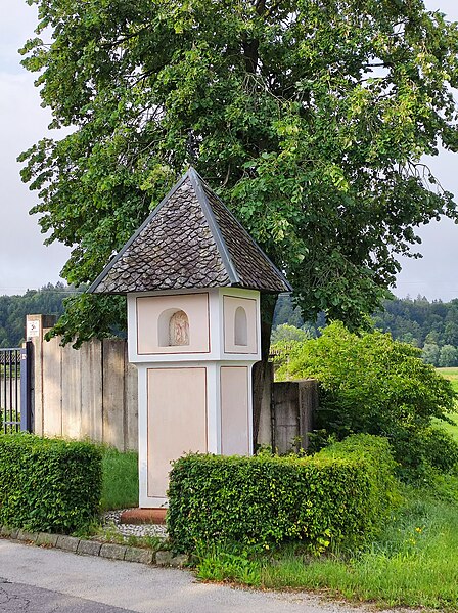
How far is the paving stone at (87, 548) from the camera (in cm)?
925.0
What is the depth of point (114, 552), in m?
9.039
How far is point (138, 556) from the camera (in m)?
8.844
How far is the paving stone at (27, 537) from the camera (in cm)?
989.1
